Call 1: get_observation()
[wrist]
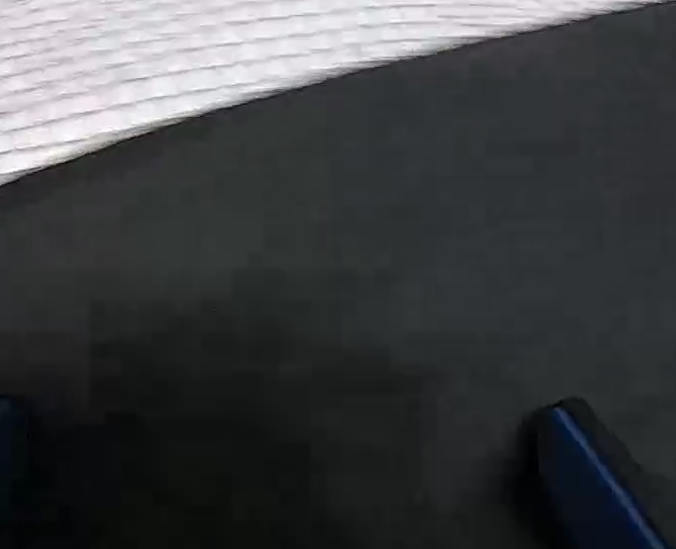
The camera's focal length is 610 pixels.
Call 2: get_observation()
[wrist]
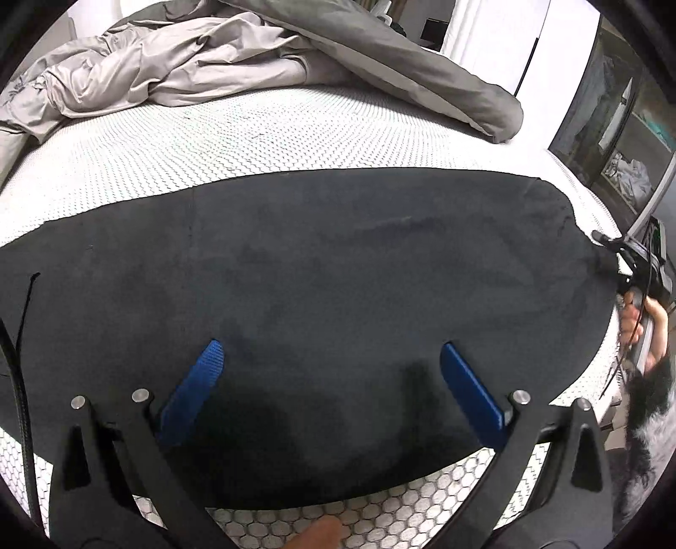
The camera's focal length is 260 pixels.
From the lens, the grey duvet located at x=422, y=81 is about 0.397 meters away.
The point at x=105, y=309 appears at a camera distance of 0.138 meters.
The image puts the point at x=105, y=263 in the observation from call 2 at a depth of 0.154 meters.
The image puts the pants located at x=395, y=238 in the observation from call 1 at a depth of 0.133 meters.
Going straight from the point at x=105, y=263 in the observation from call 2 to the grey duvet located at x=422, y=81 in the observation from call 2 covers 0.578 meters.
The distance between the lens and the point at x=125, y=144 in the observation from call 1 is 0.139 meters.
